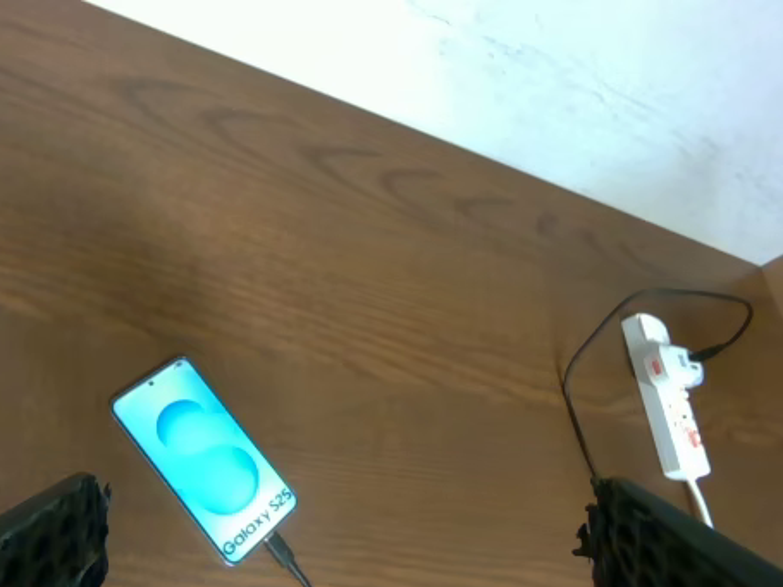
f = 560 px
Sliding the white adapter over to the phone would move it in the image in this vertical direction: down.
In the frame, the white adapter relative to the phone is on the right.
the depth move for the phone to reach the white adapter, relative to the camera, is farther
